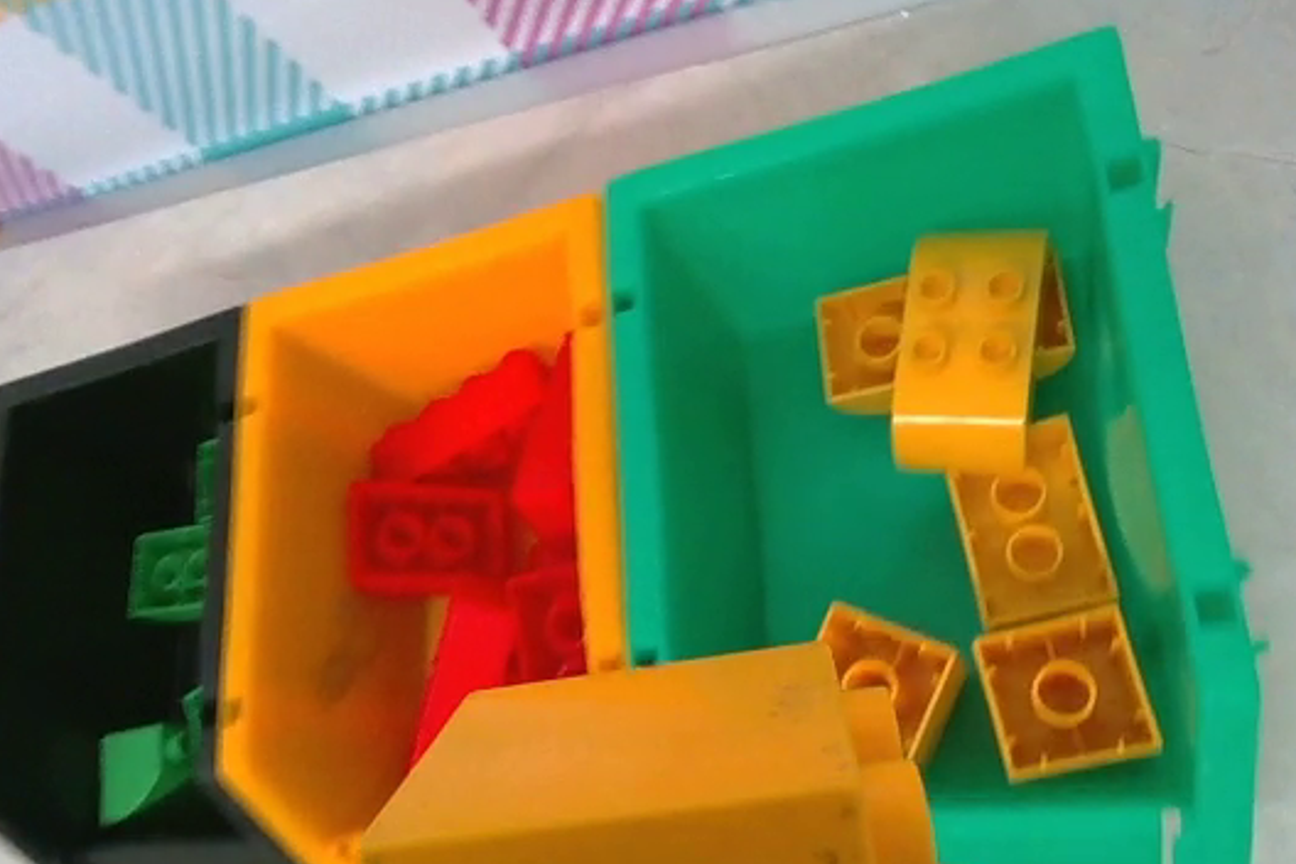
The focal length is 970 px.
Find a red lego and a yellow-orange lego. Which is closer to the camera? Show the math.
Red lego: at (420, 538), depth ≈ 30.4 cm
Yellow-orange lego: at (1059, 678), depth ≈ 21.5 cm
Compare the depths: 21.5 < 30.4
Closer to the camera: yellow-orange lego
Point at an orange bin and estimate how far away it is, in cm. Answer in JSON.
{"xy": [349, 352], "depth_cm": 30.0}
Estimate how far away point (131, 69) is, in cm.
39.8
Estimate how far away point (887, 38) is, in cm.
30.9
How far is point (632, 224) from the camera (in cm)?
23.7
